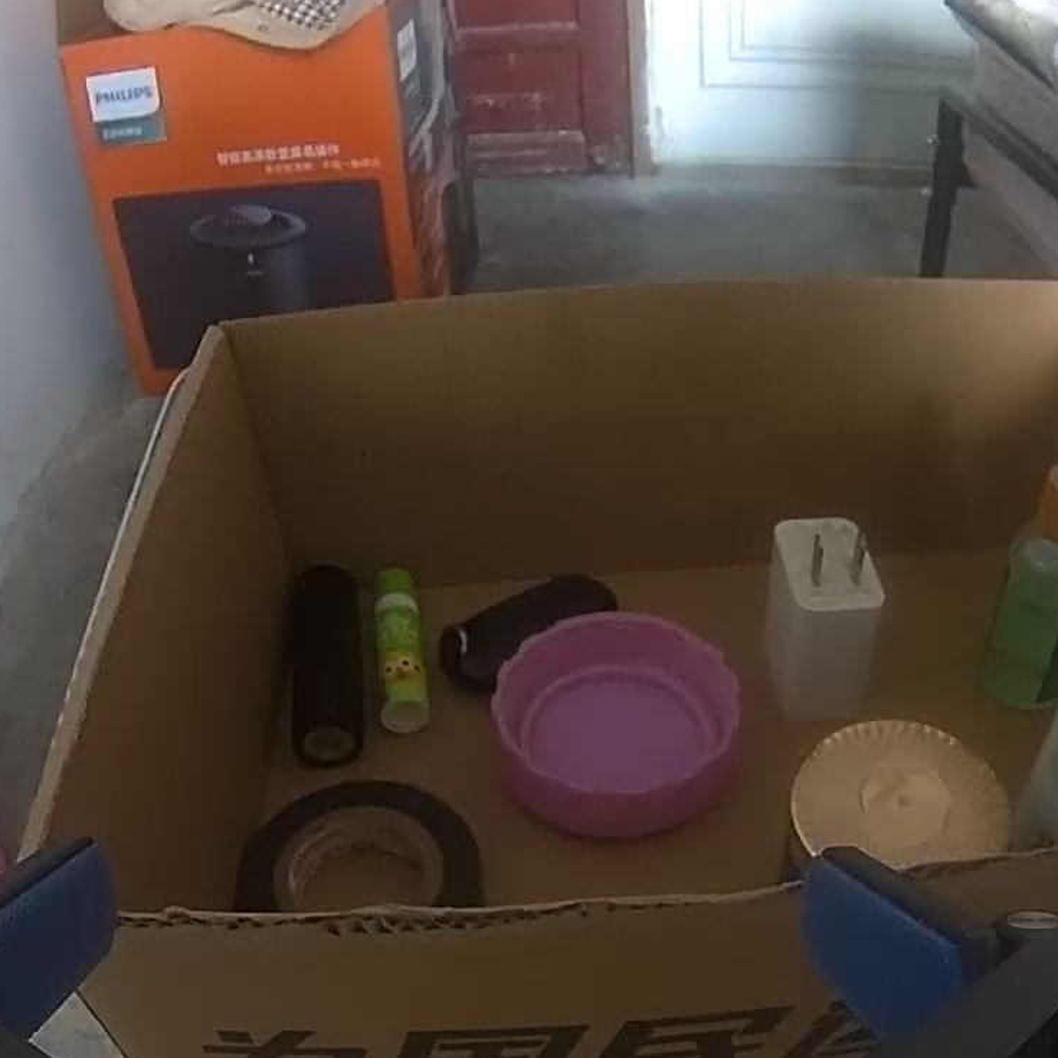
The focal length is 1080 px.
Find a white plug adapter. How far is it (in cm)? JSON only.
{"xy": [824, 616], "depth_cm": 28.6}
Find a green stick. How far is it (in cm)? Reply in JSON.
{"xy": [402, 648], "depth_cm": 33.2}
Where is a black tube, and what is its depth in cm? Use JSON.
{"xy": [327, 667], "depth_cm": 33.0}
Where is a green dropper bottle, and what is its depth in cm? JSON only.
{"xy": [1054, 595], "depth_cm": 27.7}
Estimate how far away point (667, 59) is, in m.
1.734
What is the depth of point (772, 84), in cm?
174.3
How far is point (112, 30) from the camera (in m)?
1.105
